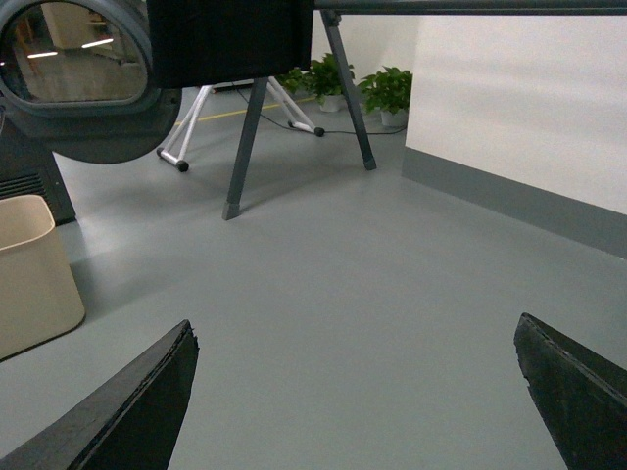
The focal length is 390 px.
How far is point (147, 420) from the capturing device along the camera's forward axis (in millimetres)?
76

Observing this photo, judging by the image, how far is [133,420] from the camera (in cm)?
7.1

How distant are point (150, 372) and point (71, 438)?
18mm

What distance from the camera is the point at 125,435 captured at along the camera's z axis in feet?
0.227

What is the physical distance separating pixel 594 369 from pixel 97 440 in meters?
0.091

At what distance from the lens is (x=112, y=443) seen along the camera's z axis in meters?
0.065

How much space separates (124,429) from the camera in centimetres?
6.9

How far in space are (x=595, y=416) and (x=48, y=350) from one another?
0.991 metres

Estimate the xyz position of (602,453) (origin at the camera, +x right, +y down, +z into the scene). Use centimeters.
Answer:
(5.5, 4.1, 7.3)

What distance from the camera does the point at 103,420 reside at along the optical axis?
0.215 feet

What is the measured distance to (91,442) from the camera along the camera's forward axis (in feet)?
0.202

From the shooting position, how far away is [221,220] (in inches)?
47.92

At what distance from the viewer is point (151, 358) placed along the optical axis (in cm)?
8.1

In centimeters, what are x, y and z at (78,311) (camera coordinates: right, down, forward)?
(-53.7, 16.5, 88.5)

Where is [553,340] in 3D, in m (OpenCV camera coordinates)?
(0.053, 0.022, 0.086)
